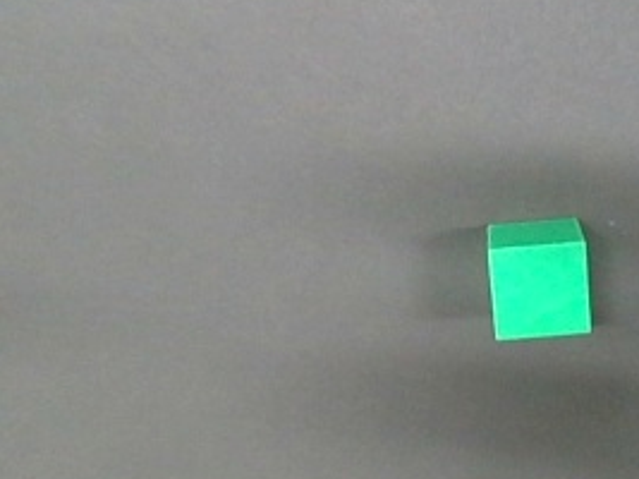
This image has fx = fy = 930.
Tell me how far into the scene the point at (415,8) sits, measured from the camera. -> Estimated at 34.2 centimeters.
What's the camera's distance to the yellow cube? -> This image doesn't seem to have a yellow cube in it.
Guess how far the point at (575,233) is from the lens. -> Approximately 33.2 centimeters.
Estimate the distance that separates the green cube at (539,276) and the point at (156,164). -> Roughly 15.5 centimeters.
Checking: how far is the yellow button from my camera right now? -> I don't see any yellow button in this image.
